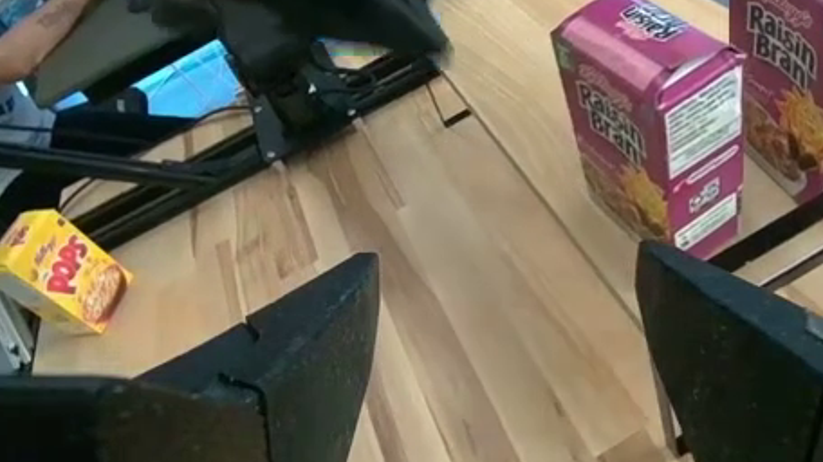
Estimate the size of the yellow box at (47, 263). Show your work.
Real size ≈ 12.8 cm
Edges: (4, 235), (114, 308)
Size in pixels = √((114 − 4)² + (308 − 235)²) = 132 px
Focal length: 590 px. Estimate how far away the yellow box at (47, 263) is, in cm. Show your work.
Distance from the camera = focal length × real size ÷ size in pixels = 590 × 12.8 ÷ 132 = 57.2 cm
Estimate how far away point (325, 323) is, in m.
0.075
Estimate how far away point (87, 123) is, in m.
0.979
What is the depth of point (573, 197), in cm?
35.0
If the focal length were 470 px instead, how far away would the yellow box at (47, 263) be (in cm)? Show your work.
Distance from the camera = focal length × real size ÷ size in pixels = 470 × 12.8 ÷ 132 = 45.6 cm
